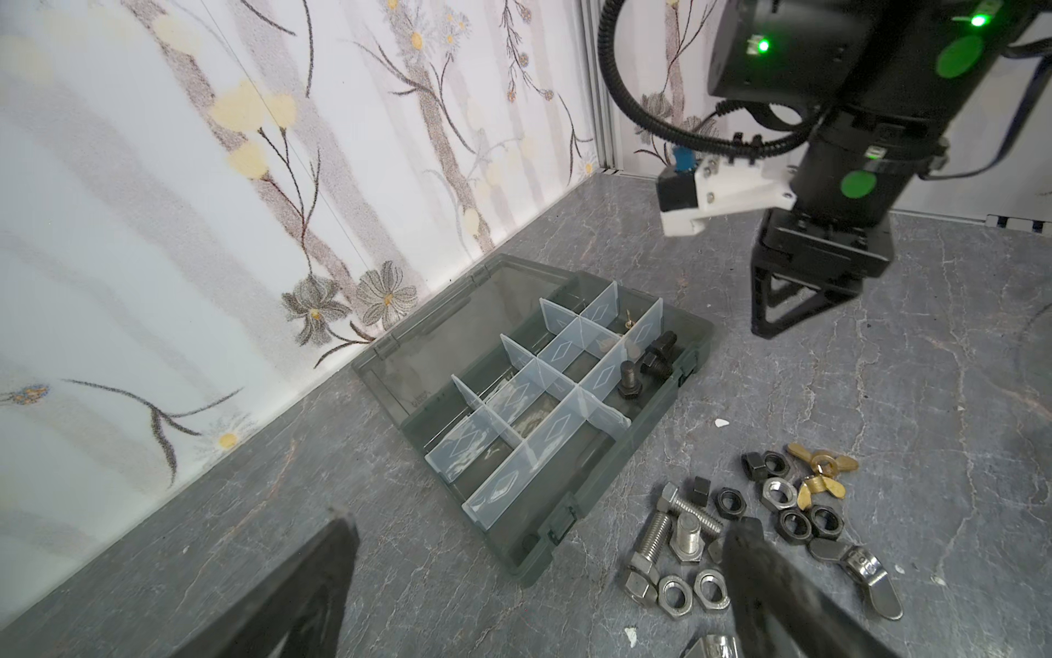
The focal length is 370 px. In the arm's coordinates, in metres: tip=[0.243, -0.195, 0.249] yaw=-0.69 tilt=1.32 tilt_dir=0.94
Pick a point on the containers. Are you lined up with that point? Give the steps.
Containers: pixel (560, 424)
Going straight down, the gripper lands: below the picture
Gap right in the picture ≈ -0.022 m
Gap up in the picture ≈ 0.175 m
Picture right, in the arm's axes = (cos(yaw), sin(yaw)) = (cos(-0.69), sin(-0.69)) = (0.771, -0.637)
Picture up, in the arm's axes = (-sin(yaw), cos(yaw)) = (0.637, 0.771)
Move = gap right × picture right + gap up × picture up = -0.022 × (0.771, -0.637) + 0.175 × (0.637, 0.771) = (0.095, 0.149) m
New position = tip + move = (0.243, -0.195) + (0.095, 0.149) = (0.338, -0.046) m
Length of the move = √(0.095² + 0.149²) = 0.177 m
Lined up (within 0.02 m)? 0.177 ≥ 0.02, so no
